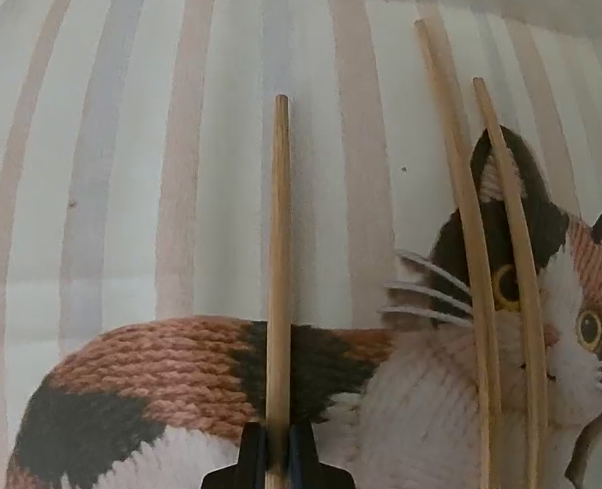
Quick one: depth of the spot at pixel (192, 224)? About 13.4 centimetres
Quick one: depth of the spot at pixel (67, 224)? About 13.5 centimetres
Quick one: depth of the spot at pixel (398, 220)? About 13.5 centimetres
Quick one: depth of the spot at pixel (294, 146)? About 14.1 centimetres
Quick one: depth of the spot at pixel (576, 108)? About 15.1 centimetres
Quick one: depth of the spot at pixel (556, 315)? About 12.8 centimetres
